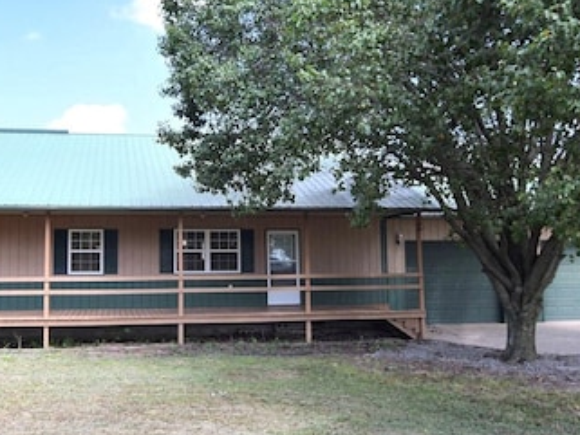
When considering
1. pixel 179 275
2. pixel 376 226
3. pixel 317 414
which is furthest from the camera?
pixel 376 226

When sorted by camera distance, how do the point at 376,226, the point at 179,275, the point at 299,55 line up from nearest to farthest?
the point at 299,55, the point at 179,275, the point at 376,226

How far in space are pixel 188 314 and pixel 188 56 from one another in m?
4.95

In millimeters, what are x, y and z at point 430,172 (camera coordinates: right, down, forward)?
(2054, -677, 10131)

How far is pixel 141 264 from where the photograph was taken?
44.9ft

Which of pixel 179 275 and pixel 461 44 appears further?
pixel 179 275

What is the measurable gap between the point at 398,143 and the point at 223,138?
3.05 metres

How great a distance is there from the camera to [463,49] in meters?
8.09

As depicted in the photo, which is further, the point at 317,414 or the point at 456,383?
the point at 456,383

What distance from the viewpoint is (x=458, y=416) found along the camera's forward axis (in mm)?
7156

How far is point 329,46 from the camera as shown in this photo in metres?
8.39

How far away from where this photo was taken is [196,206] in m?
12.2

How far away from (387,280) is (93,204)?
268 inches

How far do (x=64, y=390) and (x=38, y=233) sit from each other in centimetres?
584

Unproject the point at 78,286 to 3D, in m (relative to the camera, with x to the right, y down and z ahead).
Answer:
(-4.28, 1.39, 12.96)

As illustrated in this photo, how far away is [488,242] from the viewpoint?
35.3 feet

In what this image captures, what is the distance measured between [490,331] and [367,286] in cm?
279

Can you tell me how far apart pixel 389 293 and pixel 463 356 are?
12.3 feet

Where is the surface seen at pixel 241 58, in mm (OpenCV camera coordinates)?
(-768, -2460, 10131)

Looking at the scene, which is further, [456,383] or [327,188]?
[327,188]

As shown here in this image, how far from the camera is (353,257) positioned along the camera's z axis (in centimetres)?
1498

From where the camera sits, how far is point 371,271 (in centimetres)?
1509

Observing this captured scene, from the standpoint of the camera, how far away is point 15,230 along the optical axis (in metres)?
12.9
